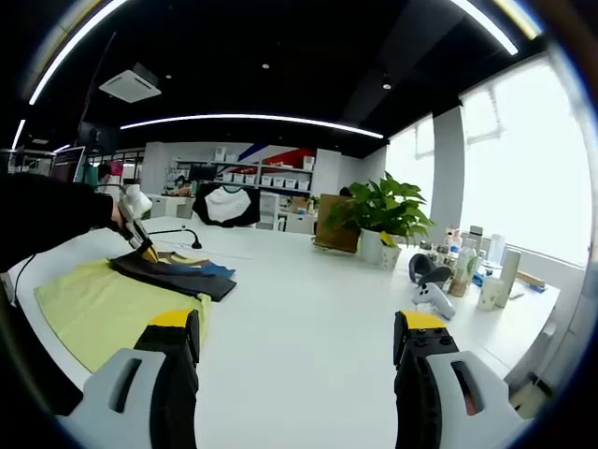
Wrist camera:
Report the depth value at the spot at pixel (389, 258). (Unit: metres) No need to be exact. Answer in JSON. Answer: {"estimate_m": 0.6}
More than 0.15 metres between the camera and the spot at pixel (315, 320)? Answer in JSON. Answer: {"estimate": true}
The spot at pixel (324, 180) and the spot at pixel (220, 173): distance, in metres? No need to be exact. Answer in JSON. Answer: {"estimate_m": 2.9}
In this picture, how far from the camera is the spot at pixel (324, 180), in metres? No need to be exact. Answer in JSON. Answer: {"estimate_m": 5.3}
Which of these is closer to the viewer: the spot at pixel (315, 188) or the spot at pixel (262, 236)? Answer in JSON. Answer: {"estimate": "spot at pixel (262, 236)"}
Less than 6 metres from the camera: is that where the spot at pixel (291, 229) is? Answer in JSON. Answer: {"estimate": true}
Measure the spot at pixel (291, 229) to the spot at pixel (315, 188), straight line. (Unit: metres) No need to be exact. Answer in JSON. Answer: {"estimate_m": 2.5}
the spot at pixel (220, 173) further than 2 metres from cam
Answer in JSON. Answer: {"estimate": true}
